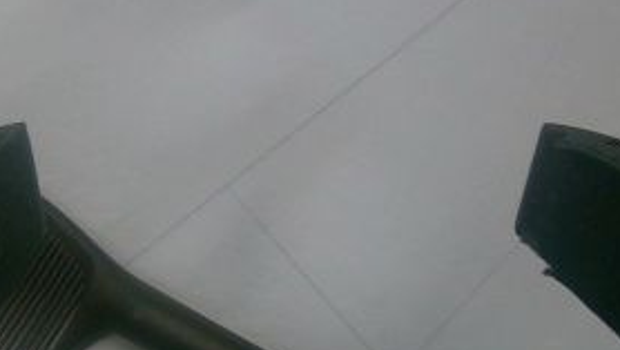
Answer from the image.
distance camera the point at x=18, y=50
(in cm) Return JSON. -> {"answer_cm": 18.1}
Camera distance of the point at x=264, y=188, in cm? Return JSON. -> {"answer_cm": 18.6}
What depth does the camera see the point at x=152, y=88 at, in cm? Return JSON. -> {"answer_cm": 18.9}
